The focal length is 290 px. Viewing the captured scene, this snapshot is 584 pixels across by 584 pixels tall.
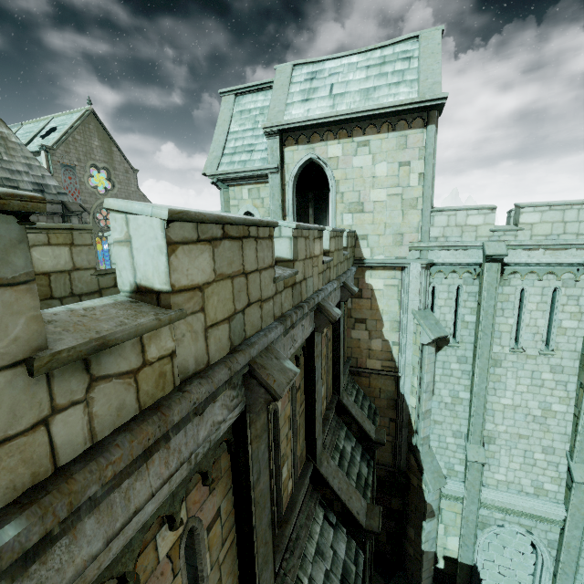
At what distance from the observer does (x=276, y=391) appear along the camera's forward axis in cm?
335

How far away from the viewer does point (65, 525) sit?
5.02 ft

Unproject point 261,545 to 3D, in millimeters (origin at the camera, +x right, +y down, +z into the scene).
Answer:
(-431, 3574, 4121)

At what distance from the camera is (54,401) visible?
1.56m

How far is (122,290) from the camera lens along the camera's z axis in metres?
2.50

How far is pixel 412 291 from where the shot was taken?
1170 centimetres

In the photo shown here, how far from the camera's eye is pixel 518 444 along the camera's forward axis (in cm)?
1166

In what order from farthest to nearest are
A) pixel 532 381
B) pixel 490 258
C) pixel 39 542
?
pixel 532 381, pixel 490 258, pixel 39 542

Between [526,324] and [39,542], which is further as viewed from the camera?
[526,324]

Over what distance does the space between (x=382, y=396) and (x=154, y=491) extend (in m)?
12.6

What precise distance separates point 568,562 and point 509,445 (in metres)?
4.71

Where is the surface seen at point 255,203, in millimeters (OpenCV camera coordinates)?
(-1679, -4102, 13602)

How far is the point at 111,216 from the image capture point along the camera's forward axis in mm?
2396

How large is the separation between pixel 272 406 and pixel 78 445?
3613mm

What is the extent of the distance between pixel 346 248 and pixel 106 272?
7656 millimetres

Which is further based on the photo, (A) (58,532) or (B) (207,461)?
(B) (207,461)

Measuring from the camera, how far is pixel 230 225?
309 centimetres

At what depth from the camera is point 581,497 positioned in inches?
423

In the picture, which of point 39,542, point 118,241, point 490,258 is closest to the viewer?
point 39,542

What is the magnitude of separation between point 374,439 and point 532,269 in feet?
27.5

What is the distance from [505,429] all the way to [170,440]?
1418cm

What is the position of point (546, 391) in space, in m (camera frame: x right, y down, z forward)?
(9.72, 3.79, 11.16)

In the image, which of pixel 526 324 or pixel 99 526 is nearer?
pixel 99 526
